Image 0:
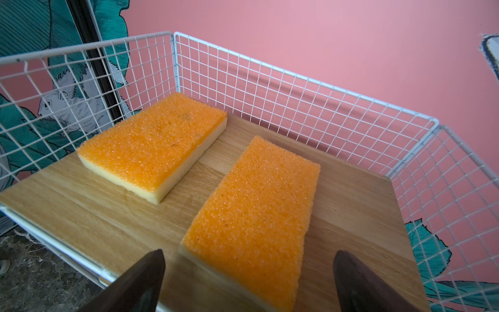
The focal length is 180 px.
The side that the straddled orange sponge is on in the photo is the left.
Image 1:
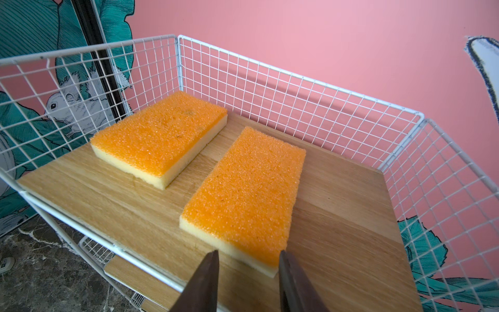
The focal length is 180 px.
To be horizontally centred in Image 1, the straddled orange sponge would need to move right.
